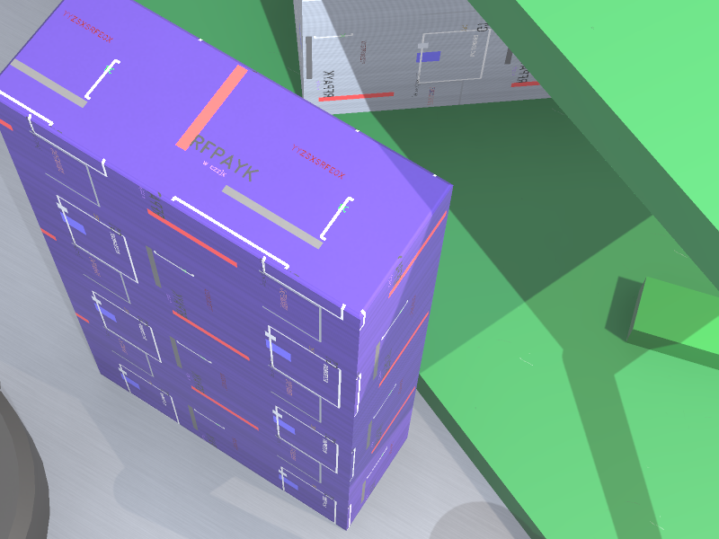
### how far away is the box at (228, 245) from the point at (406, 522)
19.2 cm

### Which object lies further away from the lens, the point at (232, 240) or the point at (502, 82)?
the point at (502, 82)

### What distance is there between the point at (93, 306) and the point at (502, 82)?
16.7 cm

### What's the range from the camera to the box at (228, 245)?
31.9 cm

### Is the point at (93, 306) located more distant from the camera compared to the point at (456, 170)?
nope

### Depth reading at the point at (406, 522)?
48.5 cm

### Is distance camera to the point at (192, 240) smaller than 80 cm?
yep

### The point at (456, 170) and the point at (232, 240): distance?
21.1 cm

